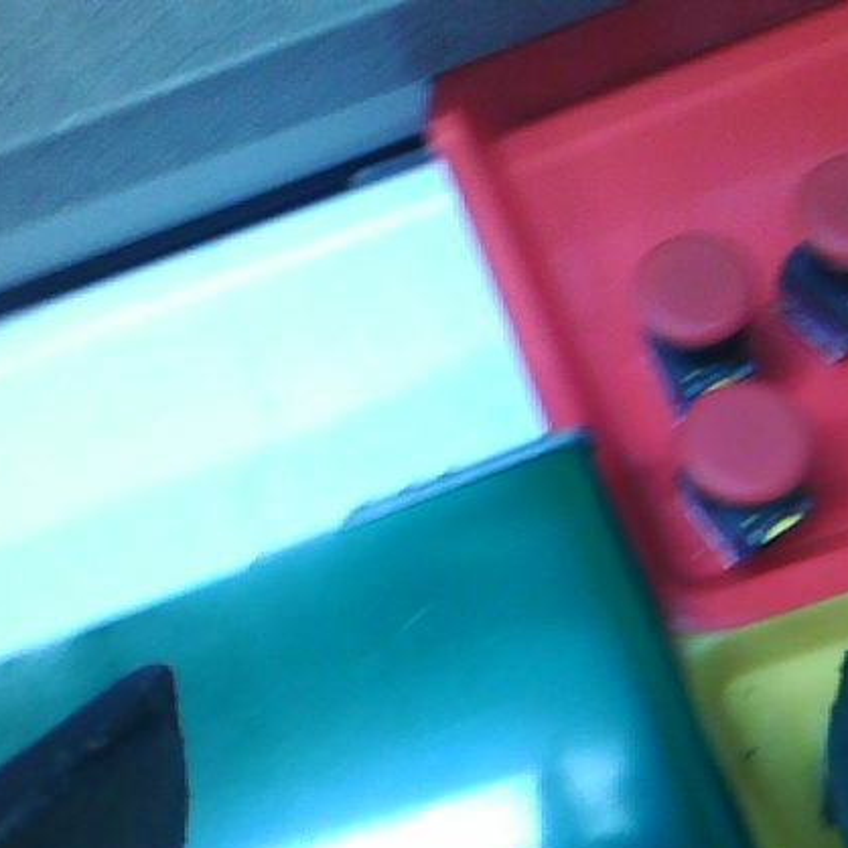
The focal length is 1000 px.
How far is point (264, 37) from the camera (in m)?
0.346
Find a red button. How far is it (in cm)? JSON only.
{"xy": [745, 441], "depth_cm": 28.6}
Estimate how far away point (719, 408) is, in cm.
29.1
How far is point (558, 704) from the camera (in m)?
0.281
